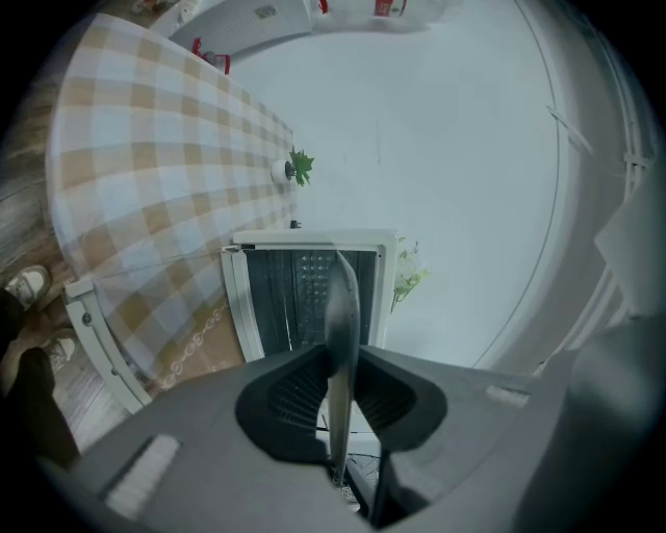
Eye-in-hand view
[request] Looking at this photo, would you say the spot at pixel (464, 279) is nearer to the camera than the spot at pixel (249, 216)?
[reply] No.
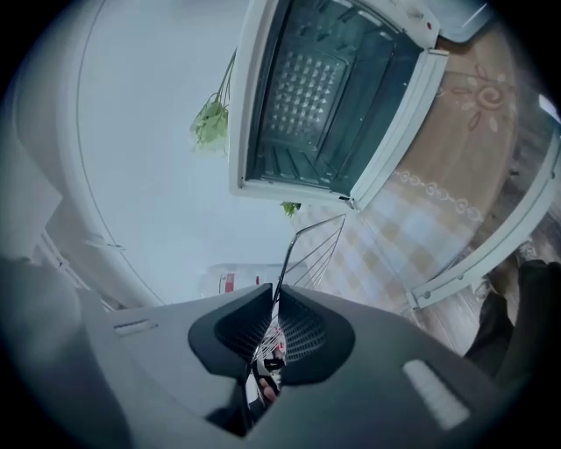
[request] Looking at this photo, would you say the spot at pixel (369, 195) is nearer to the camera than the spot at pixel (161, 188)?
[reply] Yes.
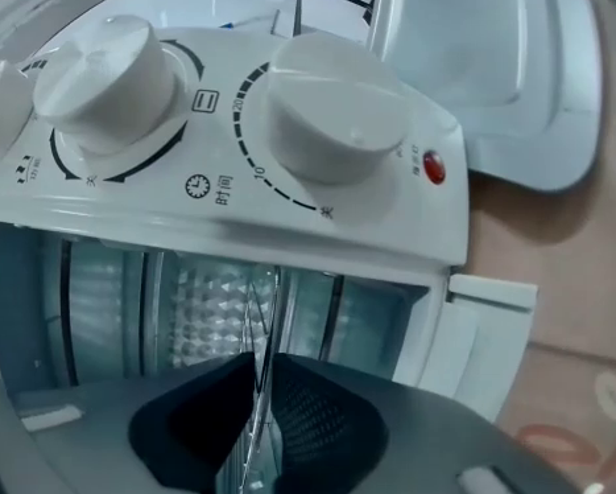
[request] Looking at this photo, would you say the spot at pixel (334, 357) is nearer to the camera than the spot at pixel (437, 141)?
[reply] No.
